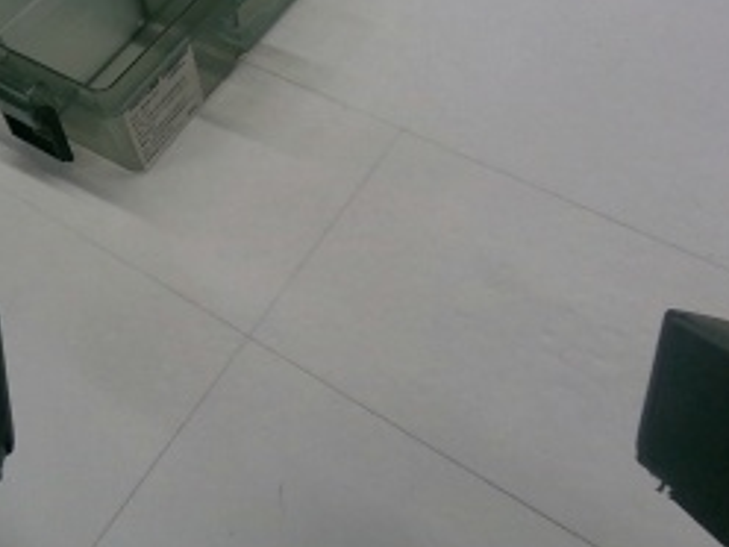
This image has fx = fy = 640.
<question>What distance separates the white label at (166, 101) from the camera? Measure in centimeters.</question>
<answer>20.4cm.</answer>
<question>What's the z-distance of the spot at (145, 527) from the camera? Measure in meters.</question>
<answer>0.161m.</answer>
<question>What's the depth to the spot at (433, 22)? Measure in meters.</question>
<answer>0.255m.</answer>
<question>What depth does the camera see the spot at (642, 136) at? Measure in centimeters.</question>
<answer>23.1cm.</answer>
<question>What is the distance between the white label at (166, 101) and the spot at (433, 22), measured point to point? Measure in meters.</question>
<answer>0.111m.</answer>
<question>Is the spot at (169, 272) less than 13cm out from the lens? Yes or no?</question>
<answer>No.</answer>
